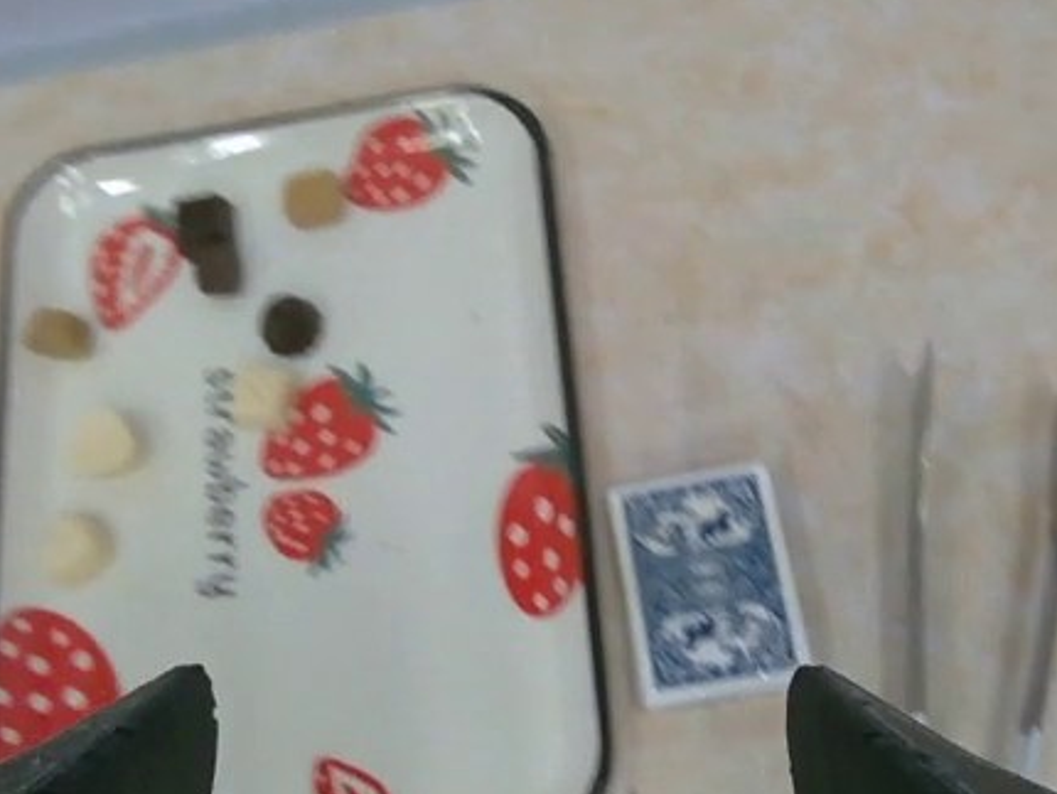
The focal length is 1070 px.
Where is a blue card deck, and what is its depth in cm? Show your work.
Pixel: (721, 642)
Edges: (692, 476), (728, 694)
Apparent size = √((728 - 692)² + (694 - 476)²) = 221 px
Actual size ≈ 8.8 cm
Distance = focal length × actual size / apparent size = 1070 × 8.8 / 221 = 42.6 cm
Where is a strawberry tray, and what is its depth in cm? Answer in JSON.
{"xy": [293, 514], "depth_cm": 46.6}
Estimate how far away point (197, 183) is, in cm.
52.1
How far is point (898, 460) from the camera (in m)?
0.440
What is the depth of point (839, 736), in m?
0.125
